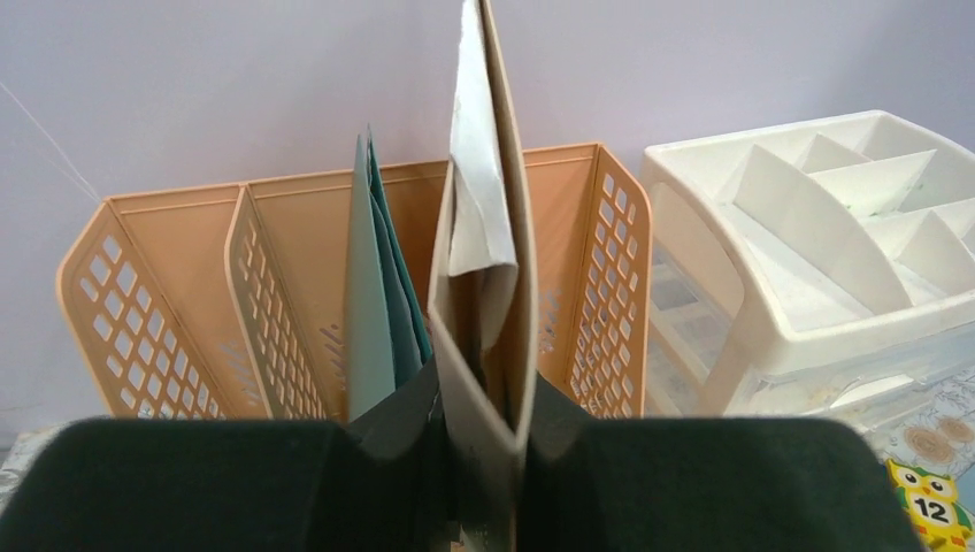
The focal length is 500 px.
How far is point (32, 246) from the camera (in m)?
0.364
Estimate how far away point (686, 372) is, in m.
0.361
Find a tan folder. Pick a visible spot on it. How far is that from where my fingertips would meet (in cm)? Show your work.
Where the fingertips would meet: pixel (482, 343), depth ≈ 14.9 cm
Tan folder: pixel (482, 309), depth ≈ 9.0 cm
Forward = object depth - fingertip depth = 9.0 - 14.9 = -5.9 cm
Right of the fingertips ≈ 0.1 cm
Down from the fingertips ≈ -1.4 cm
Straight-line distance = √(forward² + right² + down²) = √((-5.9)² + 0.1² + (-1.4)²) = 6.1 cm
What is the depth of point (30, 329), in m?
0.408
